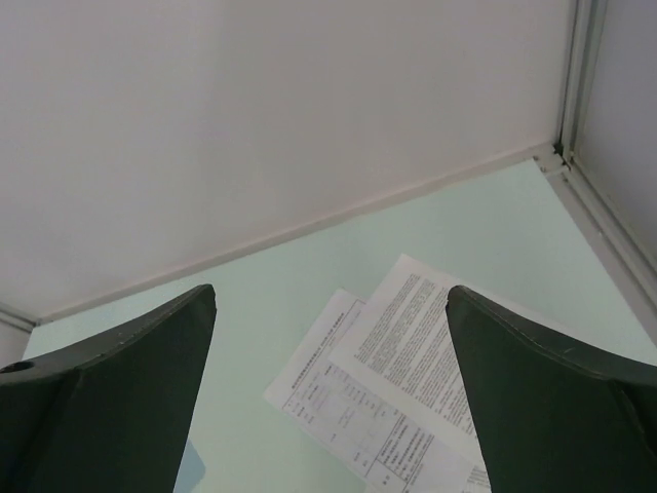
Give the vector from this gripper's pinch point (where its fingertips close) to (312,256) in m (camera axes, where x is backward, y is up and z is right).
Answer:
(-0.555, 0.005, -0.035)

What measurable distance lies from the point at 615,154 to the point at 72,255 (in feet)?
2.759

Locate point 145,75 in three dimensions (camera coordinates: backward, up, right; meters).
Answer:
(-0.463, 0.203, -0.219)

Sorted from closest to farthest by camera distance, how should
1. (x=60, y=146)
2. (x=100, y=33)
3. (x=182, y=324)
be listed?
(x=182, y=324), (x=100, y=33), (x=60, y=146)

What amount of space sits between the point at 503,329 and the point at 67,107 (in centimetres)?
55.6

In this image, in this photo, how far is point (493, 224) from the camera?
0.603 metres

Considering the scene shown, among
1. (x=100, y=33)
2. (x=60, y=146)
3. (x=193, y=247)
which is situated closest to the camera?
(x=100, y=33)

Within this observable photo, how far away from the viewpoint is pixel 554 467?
0.078m

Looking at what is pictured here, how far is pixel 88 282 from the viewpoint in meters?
0.760

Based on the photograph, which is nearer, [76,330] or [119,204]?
[119,204]

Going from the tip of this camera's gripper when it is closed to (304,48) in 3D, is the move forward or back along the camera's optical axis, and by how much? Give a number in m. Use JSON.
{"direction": "forward", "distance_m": 0.325}

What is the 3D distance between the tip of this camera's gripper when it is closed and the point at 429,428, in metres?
0.421

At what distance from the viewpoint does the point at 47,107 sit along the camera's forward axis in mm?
472

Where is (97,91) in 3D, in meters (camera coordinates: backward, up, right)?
(-0.468, 0.186, -0.279)

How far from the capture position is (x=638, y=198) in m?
0.491

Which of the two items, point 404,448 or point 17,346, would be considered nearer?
point 404,448

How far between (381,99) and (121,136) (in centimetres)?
35.0

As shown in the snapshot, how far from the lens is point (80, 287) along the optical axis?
0.768 m

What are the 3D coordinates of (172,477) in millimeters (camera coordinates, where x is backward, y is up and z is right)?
(-113, -64, -45)

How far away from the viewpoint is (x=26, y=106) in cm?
46.6

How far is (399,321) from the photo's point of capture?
22.89 inches

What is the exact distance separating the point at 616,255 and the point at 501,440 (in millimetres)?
524

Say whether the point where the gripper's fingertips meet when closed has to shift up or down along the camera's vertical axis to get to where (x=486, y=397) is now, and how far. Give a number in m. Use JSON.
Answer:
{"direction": "down", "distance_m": 0.025}

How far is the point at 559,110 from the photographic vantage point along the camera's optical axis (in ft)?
1.997

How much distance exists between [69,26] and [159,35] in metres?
0.086

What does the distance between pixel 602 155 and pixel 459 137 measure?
7.75 inches

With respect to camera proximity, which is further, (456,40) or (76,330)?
(76,330)
